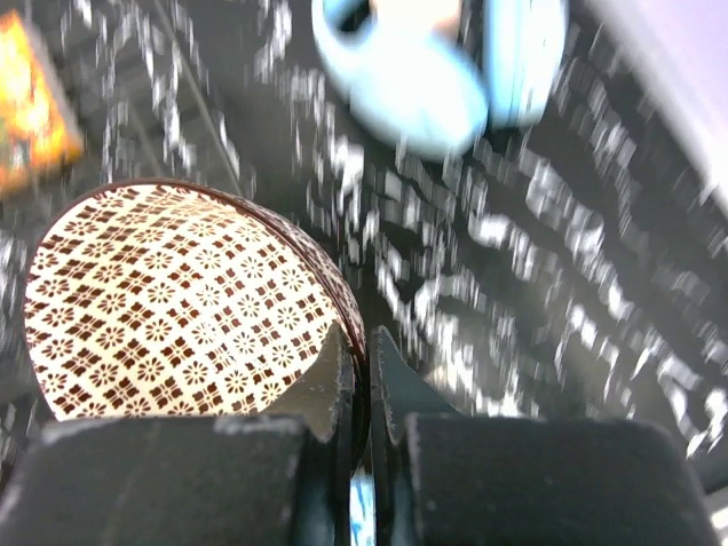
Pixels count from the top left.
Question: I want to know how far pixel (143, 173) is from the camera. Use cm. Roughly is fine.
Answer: Around 42 cm.

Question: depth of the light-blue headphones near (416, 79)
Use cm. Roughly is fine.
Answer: It's roughly 30 cm from the lens.

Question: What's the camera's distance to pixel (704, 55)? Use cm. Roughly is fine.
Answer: The camera is 37 cm from pixel (704, 55).

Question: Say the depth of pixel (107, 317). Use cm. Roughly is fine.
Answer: 17 cm from the camera.

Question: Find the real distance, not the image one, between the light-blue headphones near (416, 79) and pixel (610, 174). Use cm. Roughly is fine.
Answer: Roughly 19 cm.

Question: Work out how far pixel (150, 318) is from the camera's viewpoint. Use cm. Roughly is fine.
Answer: 18 cm.

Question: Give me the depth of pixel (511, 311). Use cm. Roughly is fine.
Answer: 37 cm.

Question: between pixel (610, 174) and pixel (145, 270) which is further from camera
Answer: Pixel (610, 174) is the farther one.

